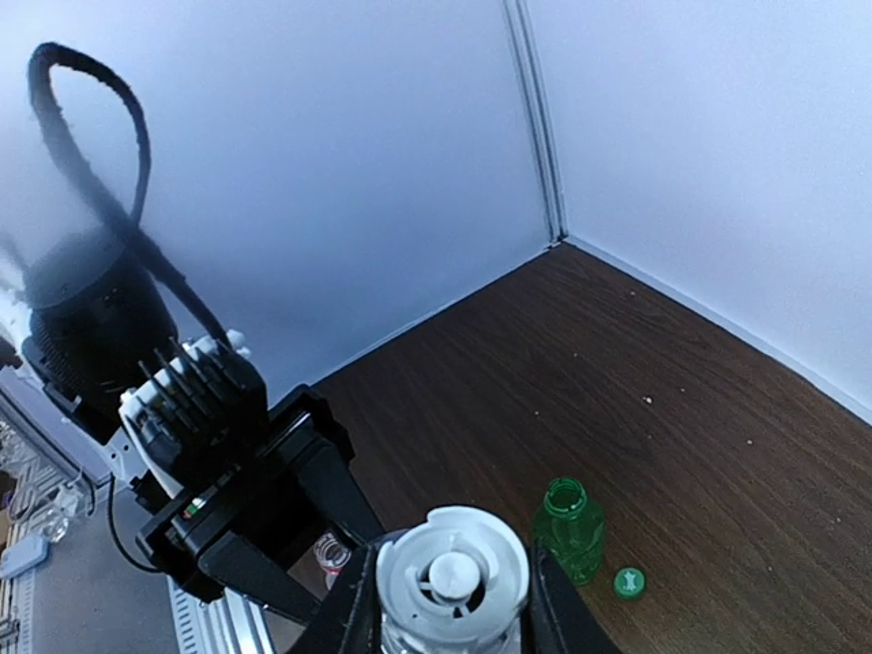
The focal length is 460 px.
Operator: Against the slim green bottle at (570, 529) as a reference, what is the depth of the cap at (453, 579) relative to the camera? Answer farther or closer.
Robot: closer
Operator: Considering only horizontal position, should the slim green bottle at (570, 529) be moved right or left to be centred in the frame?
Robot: left
